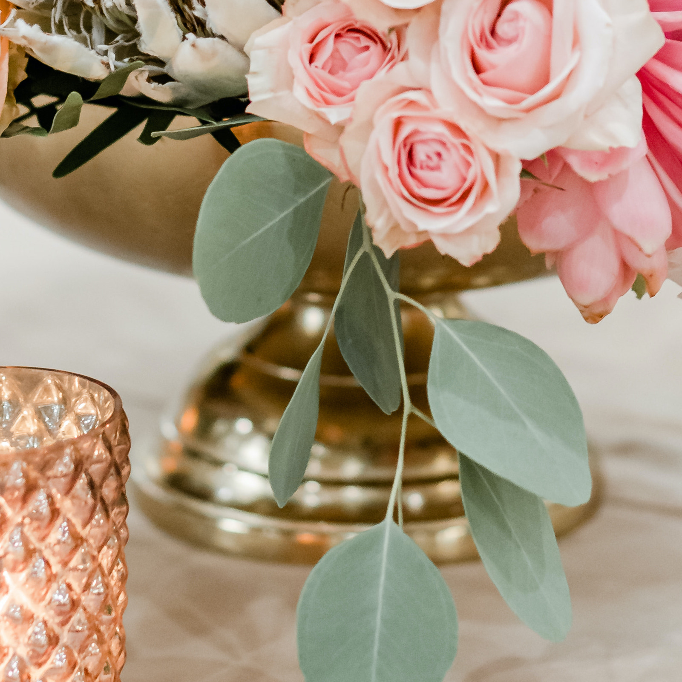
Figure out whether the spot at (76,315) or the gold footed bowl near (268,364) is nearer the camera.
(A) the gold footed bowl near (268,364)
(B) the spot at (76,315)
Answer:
A
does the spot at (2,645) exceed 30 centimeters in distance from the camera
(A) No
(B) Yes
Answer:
B
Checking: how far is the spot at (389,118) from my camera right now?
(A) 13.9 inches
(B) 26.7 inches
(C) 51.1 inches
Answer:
B
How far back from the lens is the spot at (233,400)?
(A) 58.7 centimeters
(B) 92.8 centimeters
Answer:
B
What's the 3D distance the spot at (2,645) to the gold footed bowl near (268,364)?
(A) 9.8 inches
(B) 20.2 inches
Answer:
A
